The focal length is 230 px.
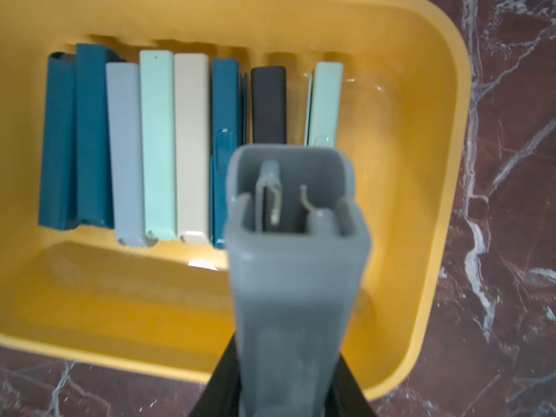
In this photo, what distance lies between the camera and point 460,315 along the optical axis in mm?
227

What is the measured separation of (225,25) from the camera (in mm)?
160

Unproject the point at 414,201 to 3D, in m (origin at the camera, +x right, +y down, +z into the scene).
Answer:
(0.101, -0.005, 0.174)

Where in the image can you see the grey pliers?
(298, 288)

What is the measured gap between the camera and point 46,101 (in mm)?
194

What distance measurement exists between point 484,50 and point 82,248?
414mm

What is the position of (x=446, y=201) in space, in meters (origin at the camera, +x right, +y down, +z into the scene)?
(0.104, -0.004, 0.144)

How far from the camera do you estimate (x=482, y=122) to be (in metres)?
0.202

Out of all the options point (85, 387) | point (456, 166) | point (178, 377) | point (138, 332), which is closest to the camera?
point (456, 166)

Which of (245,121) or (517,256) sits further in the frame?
(517,256)

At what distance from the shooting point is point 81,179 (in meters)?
0.199

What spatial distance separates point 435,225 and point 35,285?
342 millimetres

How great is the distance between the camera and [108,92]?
7.27 inches

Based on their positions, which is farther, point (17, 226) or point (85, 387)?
point (85, 387)

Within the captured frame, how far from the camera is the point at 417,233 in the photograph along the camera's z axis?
0.165 meters

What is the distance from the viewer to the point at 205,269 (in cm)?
23.7

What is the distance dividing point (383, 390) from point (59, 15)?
0.344 metres

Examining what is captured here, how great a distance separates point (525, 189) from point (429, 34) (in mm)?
171
